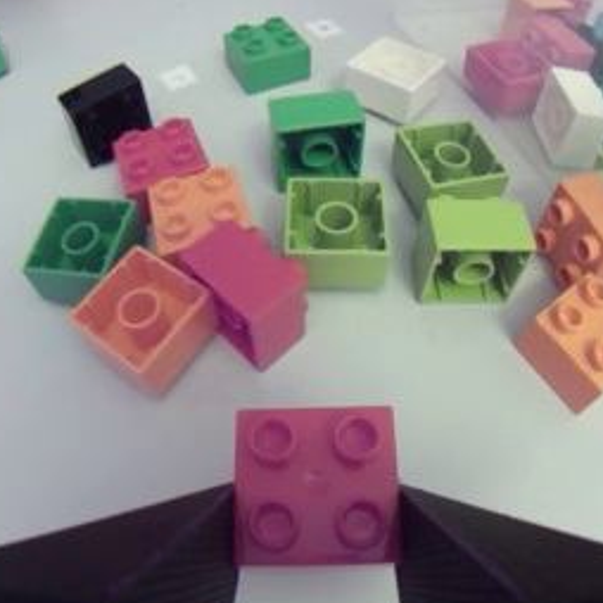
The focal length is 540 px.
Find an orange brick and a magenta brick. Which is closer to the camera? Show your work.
Orange brick: pixel (580, 343), depth ≈ 15.0 cm
Magenta brick: pixel (316, 473), depth ≈ 9.3 cm
Compare the depths: 9.3 < 15.0
Closer to the camera: magenta brick
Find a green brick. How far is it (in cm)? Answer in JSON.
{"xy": [91, 231], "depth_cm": 16.4}
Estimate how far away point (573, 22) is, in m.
0.140
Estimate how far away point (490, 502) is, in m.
0.148
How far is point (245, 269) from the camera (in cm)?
14.3
